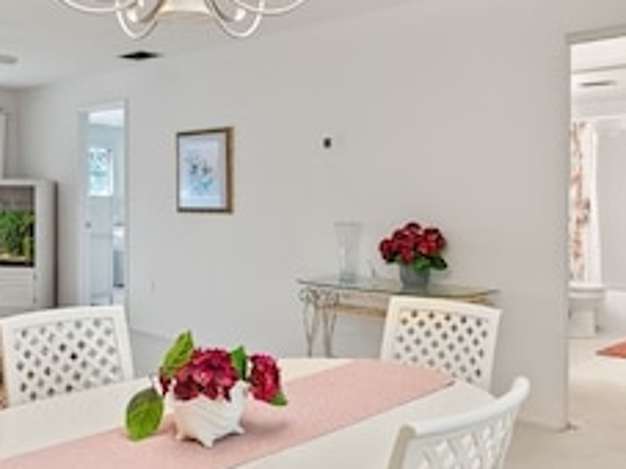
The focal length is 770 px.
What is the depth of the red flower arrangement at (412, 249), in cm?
429.3
